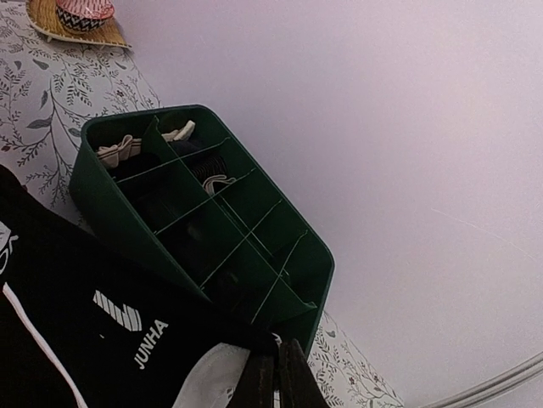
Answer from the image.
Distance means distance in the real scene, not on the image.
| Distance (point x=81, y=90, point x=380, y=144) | 44.3 centimeters |
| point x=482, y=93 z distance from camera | 30.8 centimeters |
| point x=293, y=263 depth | 41.9 centimeters |
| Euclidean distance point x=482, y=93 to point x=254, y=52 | 34.0 centimeters |
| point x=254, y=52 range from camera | 40.2 centimeters |
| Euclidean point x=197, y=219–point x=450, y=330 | 45.5 centimeters |
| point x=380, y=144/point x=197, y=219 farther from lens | Point x=380, y=144 |
